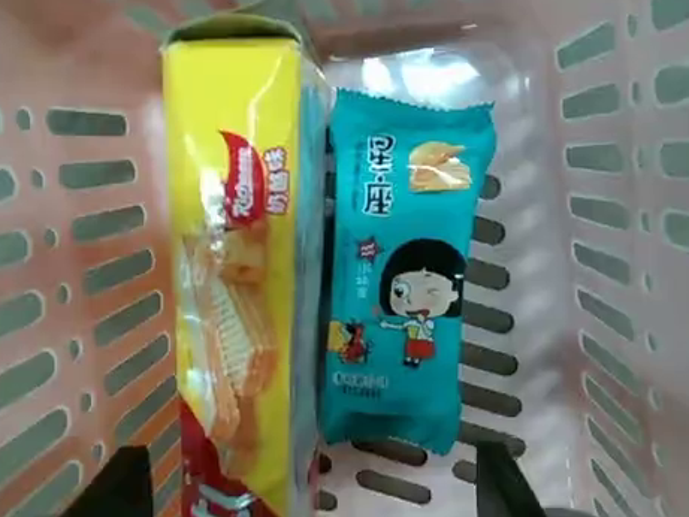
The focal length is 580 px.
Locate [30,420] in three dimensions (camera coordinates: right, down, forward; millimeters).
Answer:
(-82, 42, 152)

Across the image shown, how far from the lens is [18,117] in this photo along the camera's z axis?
15.7 centimetres

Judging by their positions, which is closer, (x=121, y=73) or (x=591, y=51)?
(x=591, y=51)

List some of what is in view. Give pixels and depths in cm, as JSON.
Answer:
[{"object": "slim teal-blue packet", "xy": [408, 289], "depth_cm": 19.6}]

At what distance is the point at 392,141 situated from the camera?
0.192 meters

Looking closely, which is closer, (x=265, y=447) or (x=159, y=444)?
(x=265, y=447)

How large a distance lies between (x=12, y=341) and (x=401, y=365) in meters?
0.118

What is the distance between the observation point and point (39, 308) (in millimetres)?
159

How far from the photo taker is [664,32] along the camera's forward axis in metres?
0.127

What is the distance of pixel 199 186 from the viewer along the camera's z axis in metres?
0.134

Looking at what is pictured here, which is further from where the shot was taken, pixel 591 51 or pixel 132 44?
pixel 132 44

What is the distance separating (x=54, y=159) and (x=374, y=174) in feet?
0.322

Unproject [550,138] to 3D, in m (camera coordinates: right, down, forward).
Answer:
(0.075, -0.044, 0.208)

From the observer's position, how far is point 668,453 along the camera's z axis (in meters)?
0.156

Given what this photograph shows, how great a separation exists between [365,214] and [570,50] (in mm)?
84

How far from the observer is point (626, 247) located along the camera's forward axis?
0.163 m

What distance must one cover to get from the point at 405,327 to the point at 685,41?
0.383 feet

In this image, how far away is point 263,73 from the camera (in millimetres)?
131
